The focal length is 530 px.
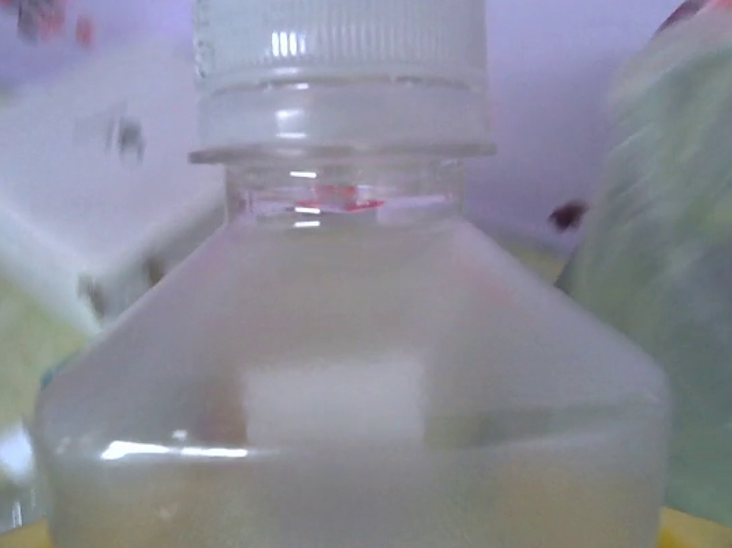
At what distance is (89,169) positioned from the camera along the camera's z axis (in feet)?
1.35

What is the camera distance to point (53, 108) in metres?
0.45

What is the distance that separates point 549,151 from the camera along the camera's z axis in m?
0.50

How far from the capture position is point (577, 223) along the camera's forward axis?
55.2 cm

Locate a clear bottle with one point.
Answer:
[346,370]

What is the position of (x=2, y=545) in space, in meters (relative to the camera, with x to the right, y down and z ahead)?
(-0.046, 0.034, 0.064)

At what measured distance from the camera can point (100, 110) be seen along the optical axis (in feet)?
1.49

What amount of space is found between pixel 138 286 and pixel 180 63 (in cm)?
24.9

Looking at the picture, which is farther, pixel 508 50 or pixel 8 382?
pixel 508 50

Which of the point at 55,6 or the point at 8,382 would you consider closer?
the point at 8,382

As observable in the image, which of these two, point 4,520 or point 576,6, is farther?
point 576,6

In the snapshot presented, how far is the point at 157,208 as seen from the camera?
0.39 meters

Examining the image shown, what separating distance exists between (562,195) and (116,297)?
41.9 cm

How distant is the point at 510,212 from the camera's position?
566 mm

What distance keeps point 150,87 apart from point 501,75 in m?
0.32

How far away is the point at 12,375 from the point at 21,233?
0.376 feet

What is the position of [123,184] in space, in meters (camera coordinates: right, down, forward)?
(-0.189, -0.070, 0.406)

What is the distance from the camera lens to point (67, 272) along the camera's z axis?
352 mm
